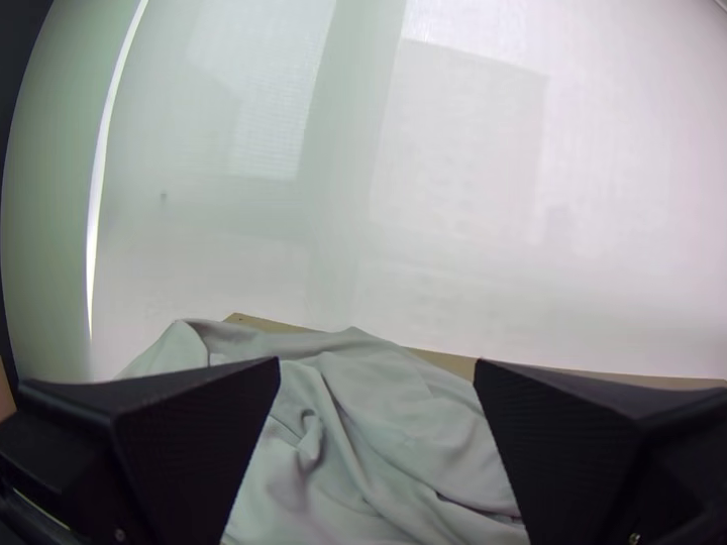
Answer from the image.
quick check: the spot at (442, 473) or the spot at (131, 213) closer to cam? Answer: The spot at (442, 473).
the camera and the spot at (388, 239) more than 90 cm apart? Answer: No.
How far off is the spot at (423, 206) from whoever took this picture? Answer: 55.7 cm from the camera.
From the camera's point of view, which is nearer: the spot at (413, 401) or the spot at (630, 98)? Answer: I'd say the spot at (413, 401).
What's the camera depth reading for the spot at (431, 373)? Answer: About 46.3 cm.
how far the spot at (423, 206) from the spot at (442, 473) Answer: Close to 40.9 cm.
